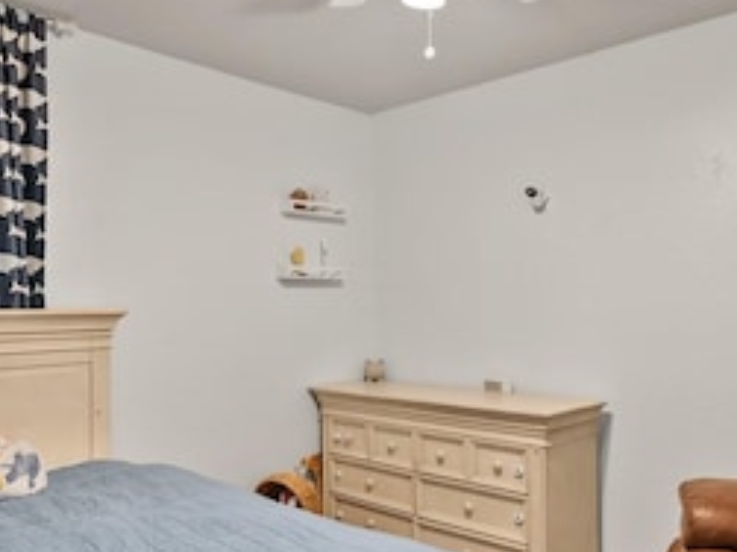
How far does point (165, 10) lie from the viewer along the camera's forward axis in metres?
2.71

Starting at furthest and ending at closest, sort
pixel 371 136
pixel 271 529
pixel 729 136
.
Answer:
pixel 371 136 → pixel 729 136 → pixel 271 529

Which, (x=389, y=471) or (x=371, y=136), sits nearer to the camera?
(x=389, y=471)

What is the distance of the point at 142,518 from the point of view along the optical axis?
176 centimetres

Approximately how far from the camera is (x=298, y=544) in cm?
154

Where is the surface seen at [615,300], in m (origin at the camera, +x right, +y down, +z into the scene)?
(1.10, 0.12, 2.95)

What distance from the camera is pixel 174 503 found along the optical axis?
1922 millimetres

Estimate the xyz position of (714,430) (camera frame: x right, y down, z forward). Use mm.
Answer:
(1404, 629, 2624)

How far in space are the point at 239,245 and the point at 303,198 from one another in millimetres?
455

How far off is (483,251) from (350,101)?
1.13 meters

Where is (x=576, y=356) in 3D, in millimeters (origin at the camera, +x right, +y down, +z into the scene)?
(975, 384, 3077)

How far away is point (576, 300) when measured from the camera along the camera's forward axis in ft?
10.1

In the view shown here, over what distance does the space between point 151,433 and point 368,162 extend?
1.95m

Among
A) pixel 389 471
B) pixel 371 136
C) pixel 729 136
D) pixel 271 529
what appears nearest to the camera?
pixel 271 529

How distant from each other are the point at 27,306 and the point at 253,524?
1477 millimetres

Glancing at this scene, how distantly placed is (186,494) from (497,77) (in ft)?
8.04

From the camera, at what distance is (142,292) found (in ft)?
10.0

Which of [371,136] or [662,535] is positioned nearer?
[662,535]

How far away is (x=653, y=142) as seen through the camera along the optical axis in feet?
9.42

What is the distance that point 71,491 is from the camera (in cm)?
208

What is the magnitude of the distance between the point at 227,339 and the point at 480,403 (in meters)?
1.27

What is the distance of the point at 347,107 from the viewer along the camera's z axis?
3940 mm

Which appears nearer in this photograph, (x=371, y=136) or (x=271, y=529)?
(x=271, y=529)
